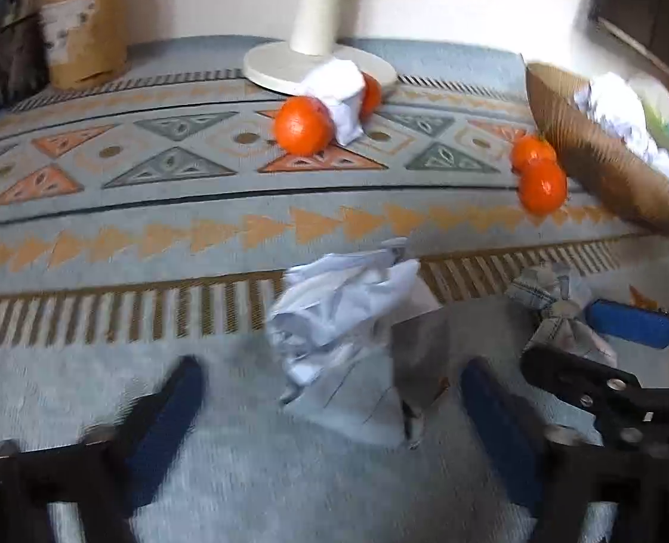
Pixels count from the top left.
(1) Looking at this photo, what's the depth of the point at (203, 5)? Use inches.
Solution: That's 12.8 in.
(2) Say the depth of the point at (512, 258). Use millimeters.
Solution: Depth: 198 mm.
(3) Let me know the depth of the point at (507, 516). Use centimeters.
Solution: It's roughly 10.5 cm from the lens.
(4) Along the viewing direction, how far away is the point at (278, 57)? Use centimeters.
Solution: About 31.9 cm from the camera.
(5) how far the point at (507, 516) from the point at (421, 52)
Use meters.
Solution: ~0.499 m
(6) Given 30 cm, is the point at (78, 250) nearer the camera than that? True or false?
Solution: True.
